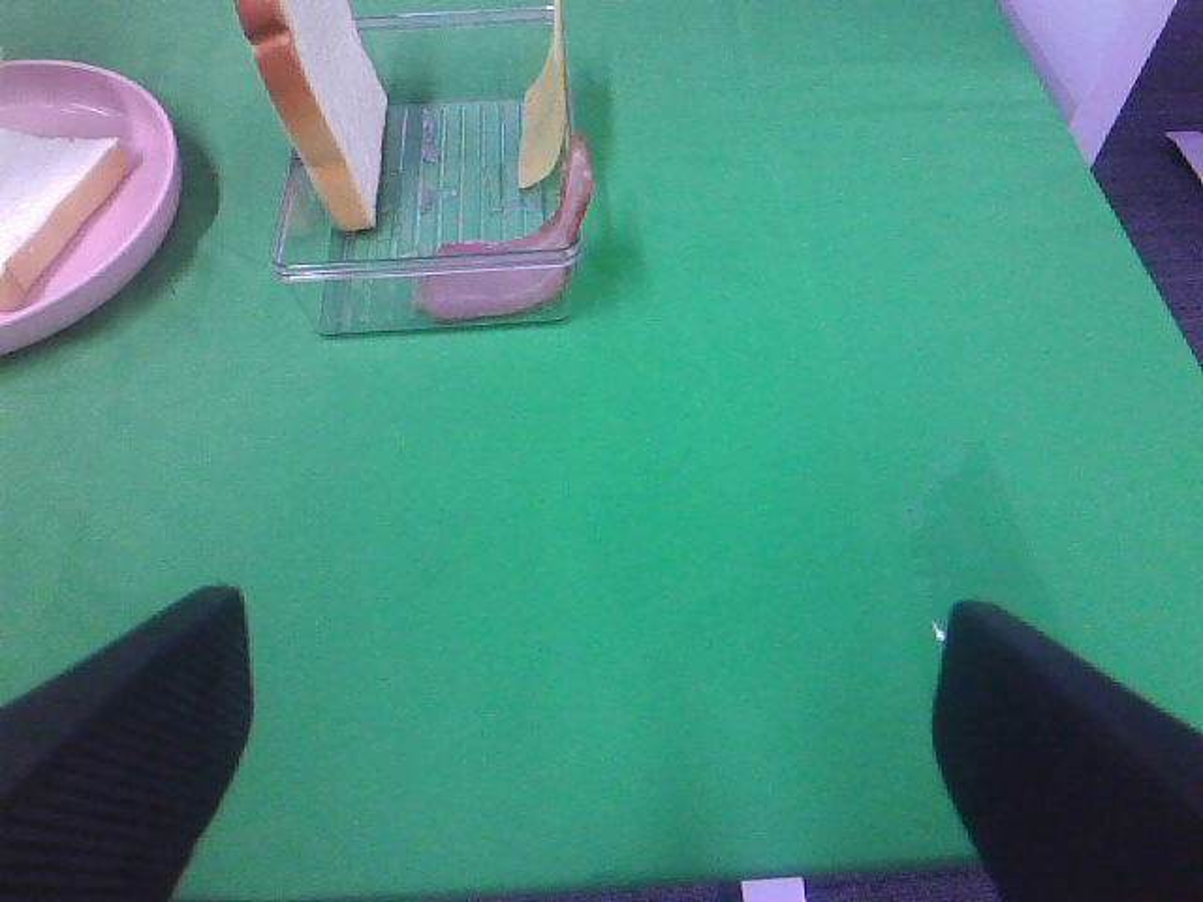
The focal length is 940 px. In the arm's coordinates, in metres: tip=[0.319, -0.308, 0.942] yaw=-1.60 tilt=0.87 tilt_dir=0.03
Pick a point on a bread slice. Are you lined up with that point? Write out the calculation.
Bread slice: pixel (314, 66)
Going straight down, the gripper lands at: (633, 832)
Error right in the image ≈ -0.132 m
Error up in the image ≈ 0.305 m
Image right, in the arm's axes = (cos(yaw), sin(yaw)) = (cos(-1.60), sin(-1.60)) = (-0.029, -1.000)
Image up, in the arm's axes = (-sin(yaw), cos(yaw)) = (1.000, -0.029)
Move = error right * image right + error up * image up = -0.132 * (-0.029, -1.000) + 0.305 * (1.000, -0.029) = (0.309, 0.123) m
Goal = tip + move = (0.319, -0.308) + (0.309, 0.123) = (0.628, -0.185) m
Distance to move = sqrt(0.309^2 + 0.123^2) = 0.333 m
Lined up (within 0.02 m)? 0.333 >= 0.02, so no
